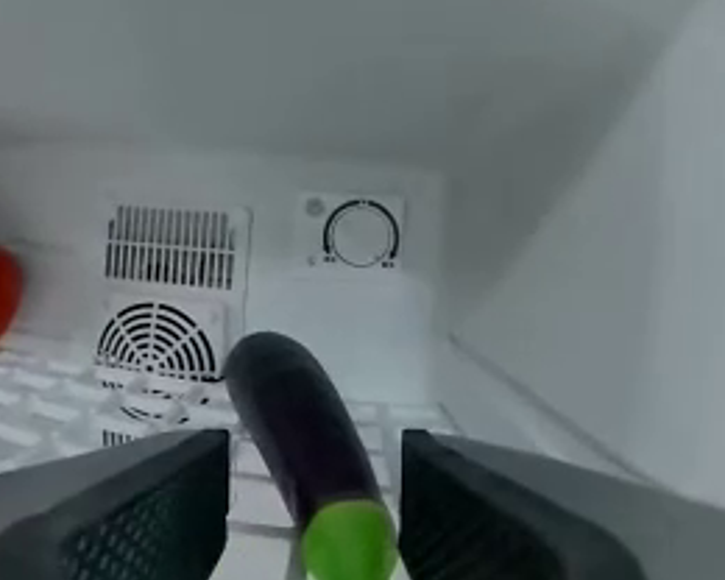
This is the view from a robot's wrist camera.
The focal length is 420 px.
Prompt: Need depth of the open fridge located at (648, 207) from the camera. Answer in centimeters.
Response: Around 8.6 cm.

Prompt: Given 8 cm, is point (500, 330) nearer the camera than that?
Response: No.

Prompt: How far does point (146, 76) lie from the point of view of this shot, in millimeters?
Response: 127 mm from the camera.

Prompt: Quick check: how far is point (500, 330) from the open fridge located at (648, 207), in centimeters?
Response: It comes to 8.9 cm.

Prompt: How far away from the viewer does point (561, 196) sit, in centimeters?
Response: That's 12.2 cm.

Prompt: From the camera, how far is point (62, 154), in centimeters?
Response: Maybe 23.3 cm.

